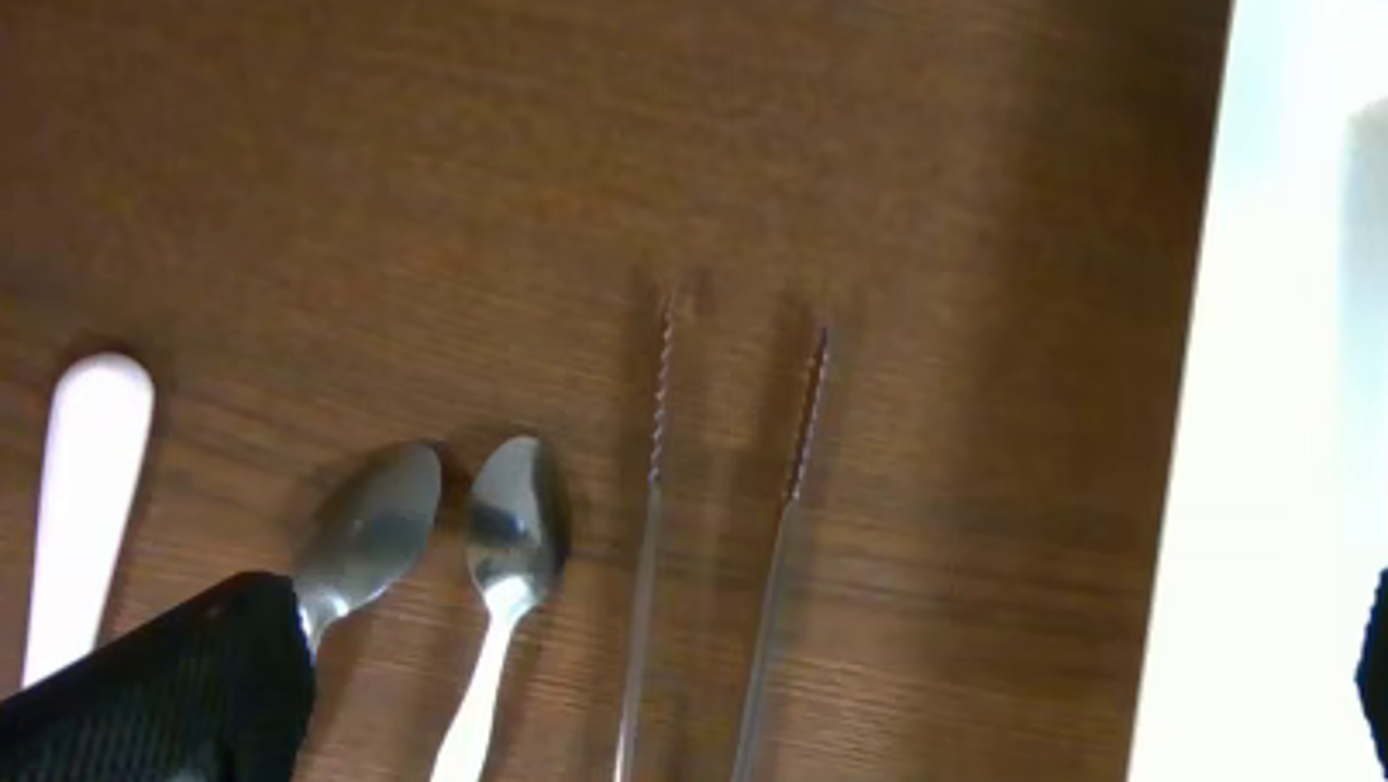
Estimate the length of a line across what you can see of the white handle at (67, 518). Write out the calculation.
Real size ≈ 1.9 cm
Opposite edges: (39, 514), (120, 526)
Size in pixels = √((120 - 39)² + (526 - 514)²) = 82 px
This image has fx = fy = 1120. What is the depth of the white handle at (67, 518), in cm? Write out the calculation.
Distance from the camera = focal length · real size / size in pixels = 1120 · 1.9 / 82 = 26.0 cm
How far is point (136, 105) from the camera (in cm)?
29.0
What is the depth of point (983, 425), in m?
0.300
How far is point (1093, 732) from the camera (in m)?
0.287
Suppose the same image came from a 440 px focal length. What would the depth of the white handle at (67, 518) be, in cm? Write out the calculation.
Distance from the camera = focal length · real size / size in pixels = 440 · 1.9 / 82 = 10.2 cm
